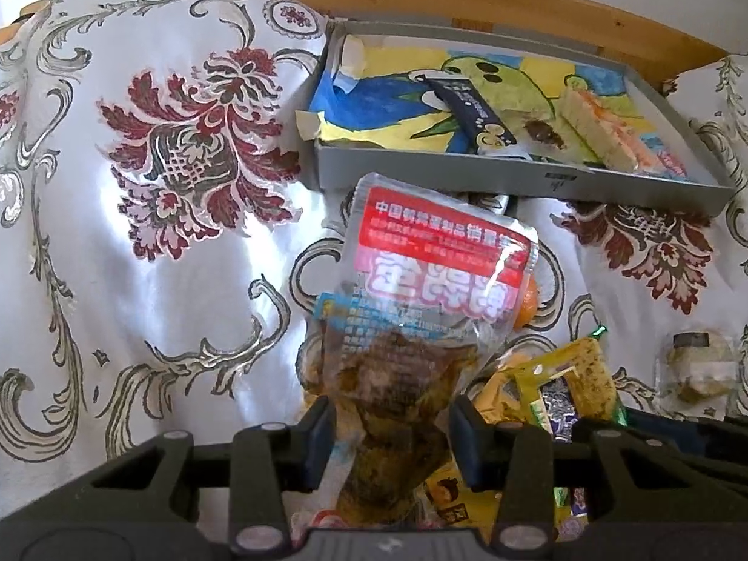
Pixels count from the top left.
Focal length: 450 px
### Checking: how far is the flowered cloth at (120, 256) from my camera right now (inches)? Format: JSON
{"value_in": 8}

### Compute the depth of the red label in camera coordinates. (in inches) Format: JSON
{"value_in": 5}

